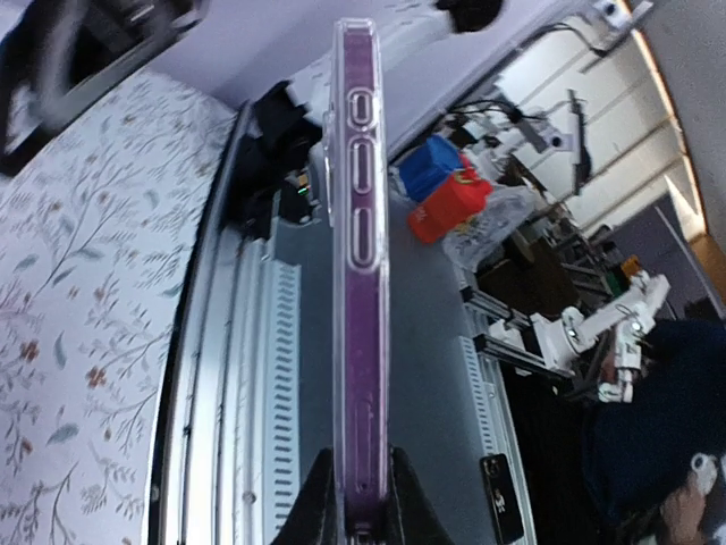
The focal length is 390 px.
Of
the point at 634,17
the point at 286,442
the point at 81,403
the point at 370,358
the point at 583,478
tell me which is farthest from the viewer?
the point at 583,478

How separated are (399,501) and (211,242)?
40.3cm

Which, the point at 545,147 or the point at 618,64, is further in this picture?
the point at 618,64

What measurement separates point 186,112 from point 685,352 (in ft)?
3.714

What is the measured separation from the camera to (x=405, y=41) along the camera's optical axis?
0.363 m

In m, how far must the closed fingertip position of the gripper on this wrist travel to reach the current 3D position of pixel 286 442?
0.289

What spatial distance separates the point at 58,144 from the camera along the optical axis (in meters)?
0.332

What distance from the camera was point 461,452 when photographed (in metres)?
0.506

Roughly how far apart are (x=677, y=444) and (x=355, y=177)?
3.076ft

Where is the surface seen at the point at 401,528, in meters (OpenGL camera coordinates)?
(0.007, -0.046, -0.058)

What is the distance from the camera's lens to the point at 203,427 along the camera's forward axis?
0.996 ft

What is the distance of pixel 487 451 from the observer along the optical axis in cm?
54.3

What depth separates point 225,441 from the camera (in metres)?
0.309

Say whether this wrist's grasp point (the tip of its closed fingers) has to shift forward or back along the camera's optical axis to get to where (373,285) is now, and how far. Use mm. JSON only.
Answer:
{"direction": "back", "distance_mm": 20}

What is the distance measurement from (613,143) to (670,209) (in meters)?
1.678

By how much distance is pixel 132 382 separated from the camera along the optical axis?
11.10 inches

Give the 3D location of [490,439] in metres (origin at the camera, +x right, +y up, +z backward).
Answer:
(0.213, -0.279, -0.564)

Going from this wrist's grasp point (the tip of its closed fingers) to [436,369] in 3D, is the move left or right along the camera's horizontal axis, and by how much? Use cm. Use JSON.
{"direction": "right", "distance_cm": 11.6}

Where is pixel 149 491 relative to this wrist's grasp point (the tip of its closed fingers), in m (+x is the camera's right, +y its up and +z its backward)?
(-0.167, -0.125, -0.147)

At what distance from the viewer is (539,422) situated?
2.361ft

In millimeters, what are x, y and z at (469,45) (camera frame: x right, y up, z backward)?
(189, 383, -577)

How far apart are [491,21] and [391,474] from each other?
444 millimetres

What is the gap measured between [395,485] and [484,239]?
734mm

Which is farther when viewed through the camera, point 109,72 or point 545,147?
point 545,147

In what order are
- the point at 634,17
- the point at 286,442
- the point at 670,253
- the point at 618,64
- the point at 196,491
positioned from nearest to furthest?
the point at 196,491 < the point at 286,442 < the point at 634,17 < the point at 670,253 < the point at 618,64

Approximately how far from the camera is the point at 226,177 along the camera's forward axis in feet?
1.604

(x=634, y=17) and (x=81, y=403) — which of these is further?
(x=634, y=17)
